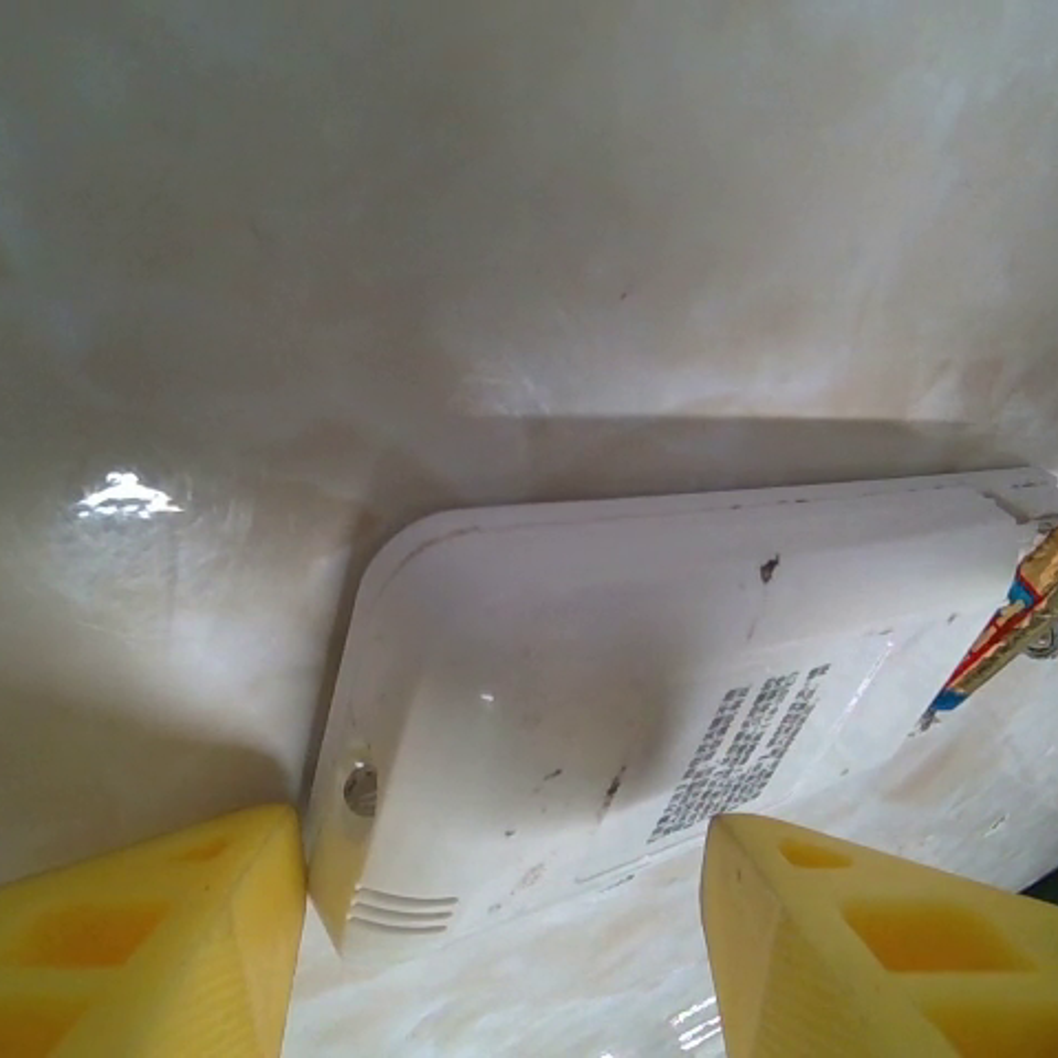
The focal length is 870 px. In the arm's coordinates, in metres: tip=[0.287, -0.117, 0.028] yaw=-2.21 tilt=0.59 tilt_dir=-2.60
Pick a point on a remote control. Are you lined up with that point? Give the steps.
Remote control: pixel (691, 684)
Where the gripper would land: (506, 852)
Error right in the image: about 0.019 m
Error up in the image: about 0.020 m
Image right, in the arm's axes = (cos(yaw), sin(yaw)) = (cos(-2.21), sin(-2.21)) = (-0.597, -0.803)
Image up, in the arm's axes = (-sin(yaw), cos(yaw)) = (0.803, -0.597)
Move = error right * image right + error up * image up = 0.019 * (-0.597, -0.803) + 0.020 * (0.803, -0.597) = (0.005, -0.027) m
Goal = tip + move = (0.287, -0.117) + (0.005, -0.027) = (0.292, -0.144) m
Length of the move = sqrt(0.005^2 + (-0.027)^2) = 0.027 m
Lined up (within 0.02 m)? 0.027 >= 0.02, so no
